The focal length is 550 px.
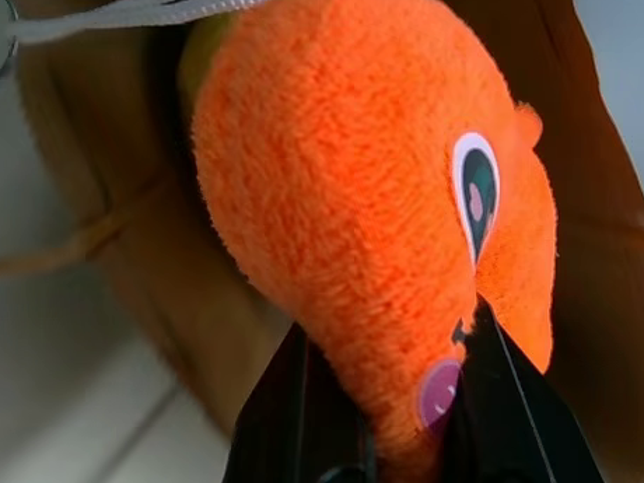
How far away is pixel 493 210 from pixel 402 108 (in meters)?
0.025

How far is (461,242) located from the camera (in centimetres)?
6.5

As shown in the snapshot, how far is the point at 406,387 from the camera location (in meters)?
0.062

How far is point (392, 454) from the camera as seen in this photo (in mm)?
63

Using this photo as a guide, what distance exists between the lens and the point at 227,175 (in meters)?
0.065

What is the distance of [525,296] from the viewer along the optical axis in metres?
0.114

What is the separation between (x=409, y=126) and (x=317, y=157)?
1.3cm

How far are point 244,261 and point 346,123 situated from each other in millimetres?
21

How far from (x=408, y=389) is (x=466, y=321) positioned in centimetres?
1.1

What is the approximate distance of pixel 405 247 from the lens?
0.060 meters

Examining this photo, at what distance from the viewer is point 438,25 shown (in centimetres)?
7.5

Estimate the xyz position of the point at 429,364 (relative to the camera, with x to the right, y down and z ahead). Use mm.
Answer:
(12, 14, 62)

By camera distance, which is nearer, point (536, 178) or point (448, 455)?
point (448, 455)

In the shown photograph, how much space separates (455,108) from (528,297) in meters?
0.058

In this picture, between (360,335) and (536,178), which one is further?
(536,178)

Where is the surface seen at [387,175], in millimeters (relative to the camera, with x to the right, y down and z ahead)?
(7, -7, 61)

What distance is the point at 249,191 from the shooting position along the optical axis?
0.208 feet

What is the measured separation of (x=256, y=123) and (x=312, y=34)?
0.041 ft

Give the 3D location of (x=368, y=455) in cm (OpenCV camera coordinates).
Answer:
(0.5, 2.3, 6.0)

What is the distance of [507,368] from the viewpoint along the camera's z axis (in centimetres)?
6.5

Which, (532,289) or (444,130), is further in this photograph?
(532,289)
